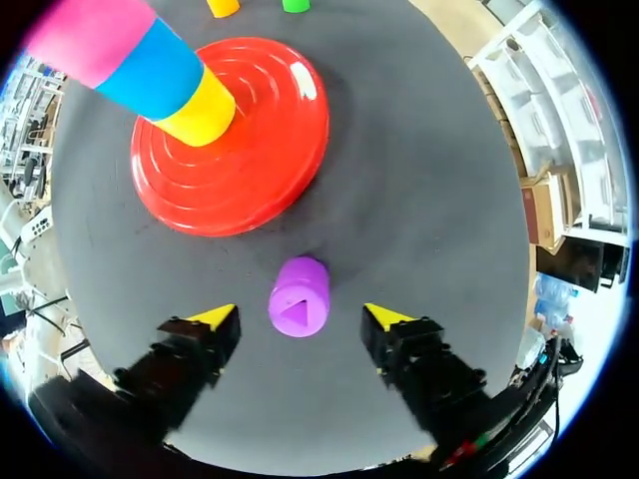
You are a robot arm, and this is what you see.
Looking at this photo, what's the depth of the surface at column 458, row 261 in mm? 144
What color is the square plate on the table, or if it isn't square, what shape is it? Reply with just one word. Round
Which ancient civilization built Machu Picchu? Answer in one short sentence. The Inca built Machu Picchu.
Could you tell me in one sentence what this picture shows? A fisheye view from a gripper shows a dark tabletop with colorful cylindrical pieces, some stacked on a round dish, and cluttered shelves in the background.
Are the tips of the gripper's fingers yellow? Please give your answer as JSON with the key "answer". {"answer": "yes"}
